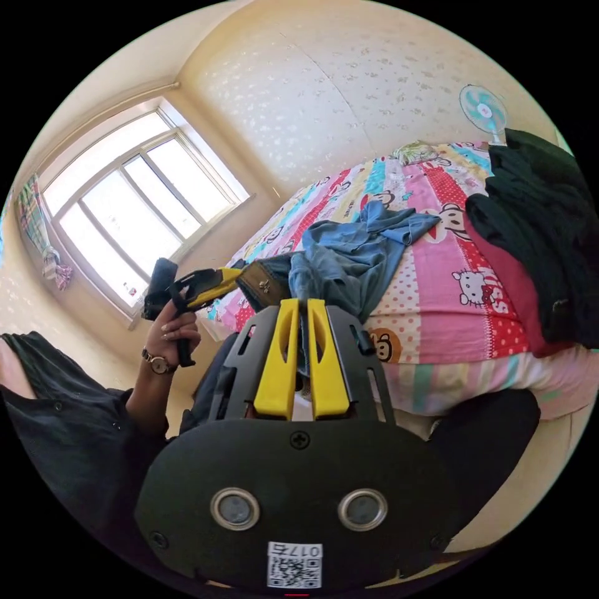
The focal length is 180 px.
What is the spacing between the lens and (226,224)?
4.903 feet

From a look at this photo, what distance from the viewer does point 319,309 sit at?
0.354 feet

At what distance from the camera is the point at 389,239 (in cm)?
37.4

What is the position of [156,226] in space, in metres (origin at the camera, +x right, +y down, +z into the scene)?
(-1.268, -0.713, 1.177)

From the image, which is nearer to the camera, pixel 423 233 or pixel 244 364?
pixel 244 364

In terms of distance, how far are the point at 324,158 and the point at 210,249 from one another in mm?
1317

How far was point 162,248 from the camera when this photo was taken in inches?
48.90

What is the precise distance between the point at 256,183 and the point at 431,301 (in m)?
2.096

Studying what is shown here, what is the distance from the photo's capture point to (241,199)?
1.677 m

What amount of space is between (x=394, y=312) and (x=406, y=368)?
89 mm

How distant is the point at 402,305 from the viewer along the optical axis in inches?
9.99

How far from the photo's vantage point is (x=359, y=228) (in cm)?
45.1

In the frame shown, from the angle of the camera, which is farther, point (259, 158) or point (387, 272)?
point (259, 158)

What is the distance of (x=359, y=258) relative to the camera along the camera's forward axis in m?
0.356

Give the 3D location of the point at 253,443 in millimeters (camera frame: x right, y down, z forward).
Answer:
(-13, 42, 43)

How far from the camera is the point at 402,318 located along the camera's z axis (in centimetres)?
24.2

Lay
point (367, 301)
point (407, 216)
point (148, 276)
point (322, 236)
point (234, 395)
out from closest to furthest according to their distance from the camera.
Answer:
point (234, 395) → point (367, 301) → point (407, 216) → point (322, 236) → point (148, 276)

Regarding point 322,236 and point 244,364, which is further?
point 322,236

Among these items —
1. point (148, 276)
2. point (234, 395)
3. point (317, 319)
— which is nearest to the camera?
point (234, 395)

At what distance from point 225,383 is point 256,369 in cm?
1.5

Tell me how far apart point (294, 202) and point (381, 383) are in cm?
151.9

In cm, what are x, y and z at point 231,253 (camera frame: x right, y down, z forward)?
(-62.5, -48.8, 154.1)

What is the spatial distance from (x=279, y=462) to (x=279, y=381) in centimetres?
3.3
